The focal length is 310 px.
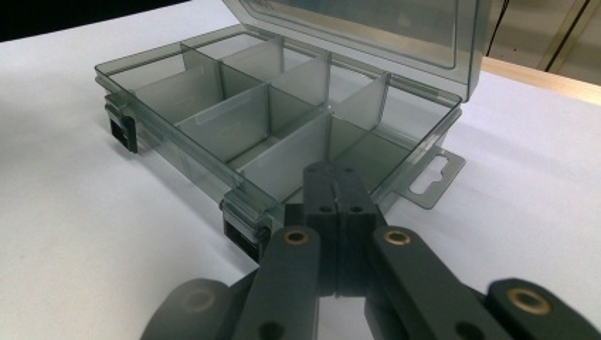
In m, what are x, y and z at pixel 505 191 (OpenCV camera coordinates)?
(0.120, 0.013, 0.179)

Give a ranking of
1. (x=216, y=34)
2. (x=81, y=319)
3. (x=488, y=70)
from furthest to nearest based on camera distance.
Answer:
(x=488, y=70) → (x=216, y=34) → (x=81, y=319)

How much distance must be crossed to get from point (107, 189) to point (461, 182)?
0.683ft

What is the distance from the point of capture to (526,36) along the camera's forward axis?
1130 millimetres

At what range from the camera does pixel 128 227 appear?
0.512 ft

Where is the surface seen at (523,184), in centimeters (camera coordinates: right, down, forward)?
(13.4, 0.9, 18.3)

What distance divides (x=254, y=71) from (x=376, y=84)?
0.316ft

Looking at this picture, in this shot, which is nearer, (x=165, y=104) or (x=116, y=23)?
(x=165, y=104)

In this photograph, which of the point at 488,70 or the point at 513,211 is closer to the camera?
the point at 513,211

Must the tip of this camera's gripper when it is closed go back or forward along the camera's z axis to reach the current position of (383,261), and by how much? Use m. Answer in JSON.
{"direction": "back", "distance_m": 0.050}

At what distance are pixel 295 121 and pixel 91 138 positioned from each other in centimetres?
14.4

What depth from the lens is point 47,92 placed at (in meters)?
0.256

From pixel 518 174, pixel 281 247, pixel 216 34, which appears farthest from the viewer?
pixel 216 34

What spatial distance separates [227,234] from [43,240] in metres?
0.092

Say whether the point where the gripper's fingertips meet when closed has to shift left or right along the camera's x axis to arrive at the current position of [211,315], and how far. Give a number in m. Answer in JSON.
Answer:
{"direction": "left", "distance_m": 0.023}

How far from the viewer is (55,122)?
0.224 metres

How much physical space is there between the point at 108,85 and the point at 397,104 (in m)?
0.180

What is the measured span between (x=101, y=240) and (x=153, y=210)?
27 mm

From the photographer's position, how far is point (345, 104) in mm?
173

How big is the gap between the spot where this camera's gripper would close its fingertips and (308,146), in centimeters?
5.1

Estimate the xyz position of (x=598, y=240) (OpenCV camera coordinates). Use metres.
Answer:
(0.151, 0.036, 0.155)

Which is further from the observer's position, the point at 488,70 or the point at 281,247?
the point at 488,70

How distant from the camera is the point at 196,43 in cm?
24.1

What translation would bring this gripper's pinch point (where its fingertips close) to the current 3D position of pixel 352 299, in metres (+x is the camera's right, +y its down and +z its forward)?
(0.013, 0.047, 0.015)

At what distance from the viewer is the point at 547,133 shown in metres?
0.221

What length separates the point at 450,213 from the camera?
6.58 inches

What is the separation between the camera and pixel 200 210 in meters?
0.165
